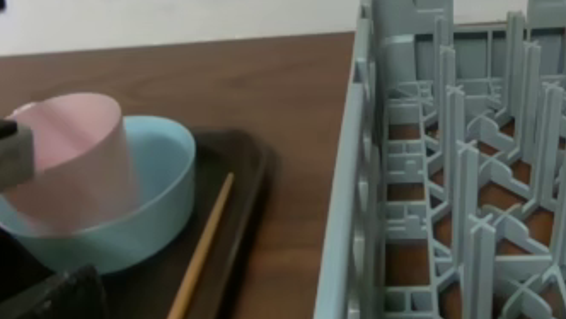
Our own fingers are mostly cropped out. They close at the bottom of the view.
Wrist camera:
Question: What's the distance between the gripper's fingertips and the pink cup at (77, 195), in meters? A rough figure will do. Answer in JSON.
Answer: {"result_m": 0.24}

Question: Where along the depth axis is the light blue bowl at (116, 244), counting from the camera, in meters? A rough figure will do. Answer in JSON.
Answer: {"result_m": 0.31}

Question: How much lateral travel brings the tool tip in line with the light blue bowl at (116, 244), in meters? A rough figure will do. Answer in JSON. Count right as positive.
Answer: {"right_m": -0.14}

